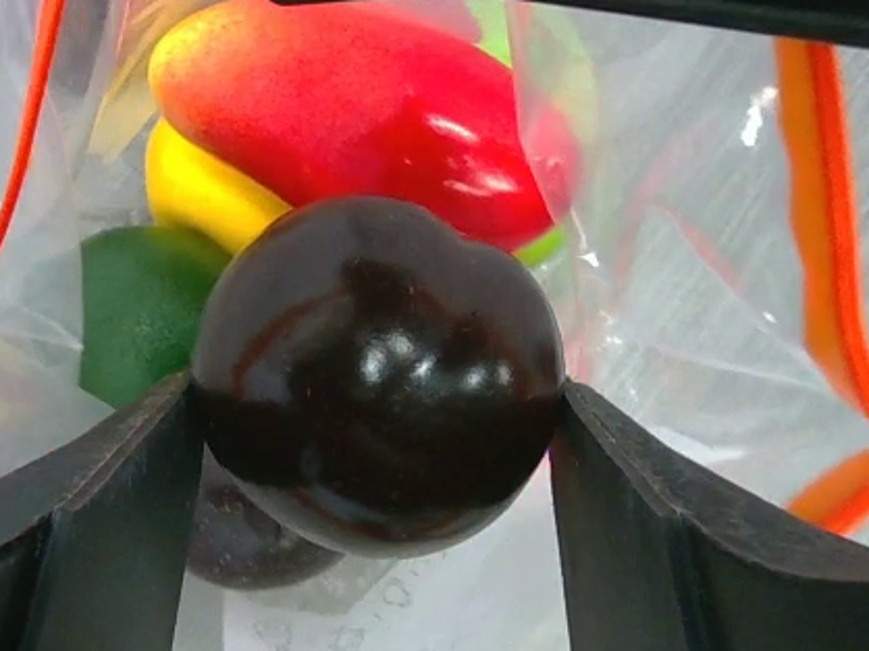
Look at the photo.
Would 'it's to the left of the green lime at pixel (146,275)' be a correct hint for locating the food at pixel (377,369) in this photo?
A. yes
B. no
B.
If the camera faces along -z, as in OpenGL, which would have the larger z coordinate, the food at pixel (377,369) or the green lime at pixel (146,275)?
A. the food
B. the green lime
A.
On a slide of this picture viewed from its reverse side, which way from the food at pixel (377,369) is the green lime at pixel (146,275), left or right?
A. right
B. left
A.
